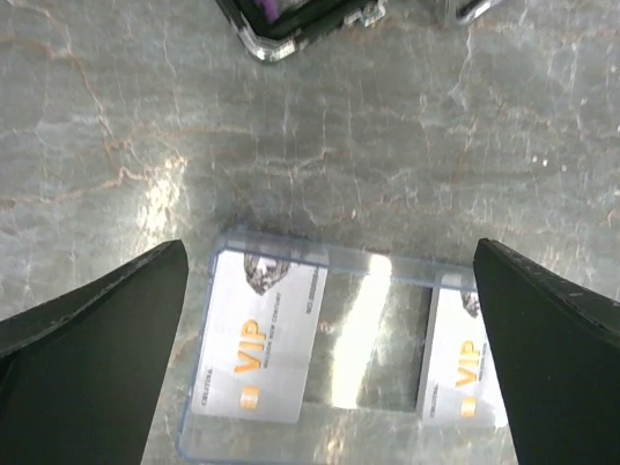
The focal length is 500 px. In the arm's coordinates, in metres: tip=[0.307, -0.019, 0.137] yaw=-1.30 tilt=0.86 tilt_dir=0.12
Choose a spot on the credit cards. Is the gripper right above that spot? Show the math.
Credit cards: pixel (260, 339)
Where the gripper would land: (290, 215)
Error right in the picture ≈ -0.017 m
Error up in the picture ≈ -0.059 m
Picture right, in the arm's axes = (cos(yaw), sin(yaw)) = (cos(-1.30), sin(-1.30)) = (0.267, -0.964)
Picture up, in the arm's axes = (-sin(yaw), cos(yaw)) = (0.964, 0.267)
Move = error right × picture right + error up × picture up = -0.017 × (0.267, -0.964) + (-0.059) × (0.964, 0.267) = (-0.061, 0.001) m
Goal = tip + move = (0.307, -0.019) + (-0.061, 0.001) = (0.246, -0.018) m
Distance to move = √((-0.061)² + 0.001²) = 0.061 m
Lined up (within 0.02 m)? 0.061 ≥ 0.02, so no
